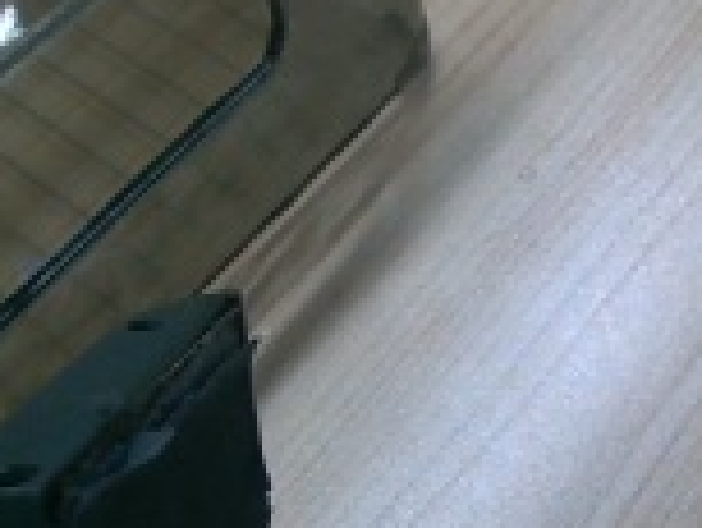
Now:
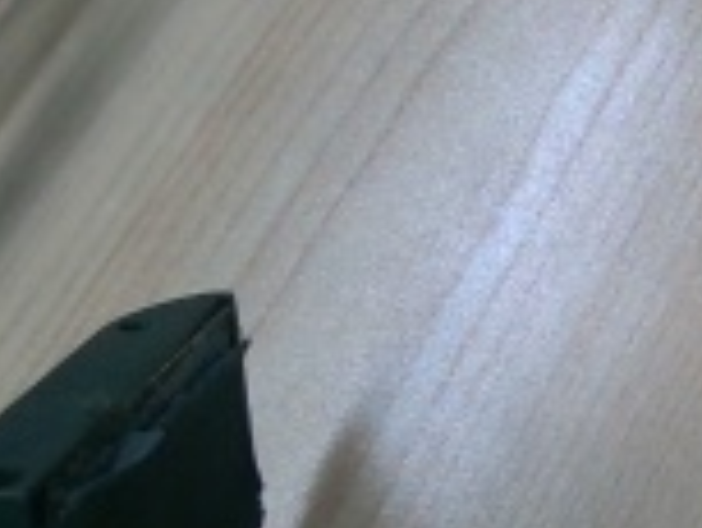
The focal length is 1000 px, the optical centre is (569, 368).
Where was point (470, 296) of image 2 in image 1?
[673, 413]
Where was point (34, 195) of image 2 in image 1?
[354, 300]
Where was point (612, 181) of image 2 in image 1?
out of view
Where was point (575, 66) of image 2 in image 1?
out of view
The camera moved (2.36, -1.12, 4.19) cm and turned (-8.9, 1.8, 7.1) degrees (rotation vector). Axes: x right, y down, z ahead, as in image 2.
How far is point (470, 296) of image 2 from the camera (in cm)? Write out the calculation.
Match in image 1: (673, 413)
Lens distortion: small
Corrected for the turn = (673, 413) rotated by (8.9, -1.8, -7.1) degrees = (637, 246)
Disparity in x = 637 − 470 = 167 px
Pixels from centre = 637 − 569 = 68 px
Depth = (focal length × move right − pixels from centre × move ahead) ÷ disparity = (1000 × 2.36 − 68 × 4.19) ÷ 167 = (2360 − 284.92) ÷ 167 = 2075.08 ÷ 167 = 12.4 cm
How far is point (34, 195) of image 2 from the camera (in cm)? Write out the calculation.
Match in image 1: (354, 300)
Lens distortion: small
Corrected for the turn = (354, 300) rotated by (8.9, -1.8, -7.1) degrees = (299, 170)
Disparity in x = 299 − 34 = 265 px
Pixels from centre = 299 − 569 = -270 px
Depth = (focal length × move right − pixels from centre × move ahead) ÷ disparity = (1000 × 2.36 − (-270) × 4.19) ÷ 265 = (2360 − (-1131.3)) ÷ 265 = 3491.3 ÷ 265 = 13.2 cm
